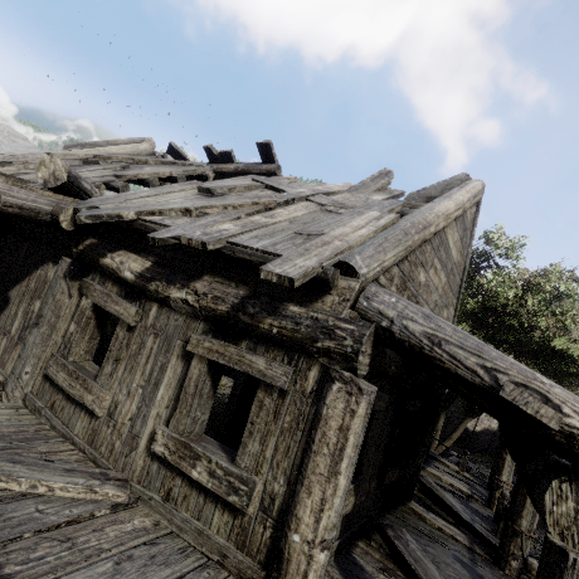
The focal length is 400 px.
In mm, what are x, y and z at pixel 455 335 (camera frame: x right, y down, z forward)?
(1398, 404, 3497)

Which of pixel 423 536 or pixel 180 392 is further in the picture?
pixel 423 536

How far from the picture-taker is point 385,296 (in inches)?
152

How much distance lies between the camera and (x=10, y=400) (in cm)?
544

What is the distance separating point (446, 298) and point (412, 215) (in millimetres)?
3700

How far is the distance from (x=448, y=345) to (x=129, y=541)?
11.3ft

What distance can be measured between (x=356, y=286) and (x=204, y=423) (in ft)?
7.75

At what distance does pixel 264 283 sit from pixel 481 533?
690cm

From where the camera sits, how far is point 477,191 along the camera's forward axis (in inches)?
294

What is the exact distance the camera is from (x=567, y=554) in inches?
108

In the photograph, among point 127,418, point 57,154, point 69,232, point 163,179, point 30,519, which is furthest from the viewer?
point 57,154

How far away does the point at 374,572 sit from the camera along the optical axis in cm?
476

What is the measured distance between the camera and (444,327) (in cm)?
355

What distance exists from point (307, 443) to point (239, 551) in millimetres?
1308

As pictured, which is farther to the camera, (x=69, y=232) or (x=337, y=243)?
(x=69, y=232)

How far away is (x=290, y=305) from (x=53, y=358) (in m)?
3.71

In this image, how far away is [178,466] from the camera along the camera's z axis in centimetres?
408

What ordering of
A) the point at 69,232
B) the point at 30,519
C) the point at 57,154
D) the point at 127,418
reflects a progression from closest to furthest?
the point at 30,519 < the point at 127,418 < the point at 69,232 < the point at 57,154

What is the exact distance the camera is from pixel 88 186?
6.43 metres

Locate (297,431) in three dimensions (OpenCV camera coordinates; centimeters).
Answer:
(7, 136, 375)

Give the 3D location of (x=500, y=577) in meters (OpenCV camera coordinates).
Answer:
(3.31, 4.53, 6.12)

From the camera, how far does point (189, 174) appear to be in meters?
8.91

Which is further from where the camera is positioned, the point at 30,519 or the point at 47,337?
the point at 47,337
